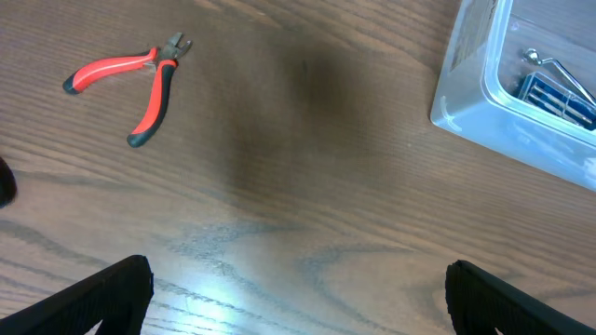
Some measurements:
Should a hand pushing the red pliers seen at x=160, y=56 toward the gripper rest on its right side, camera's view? No
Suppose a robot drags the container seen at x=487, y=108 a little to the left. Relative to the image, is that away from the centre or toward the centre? Toward the centre
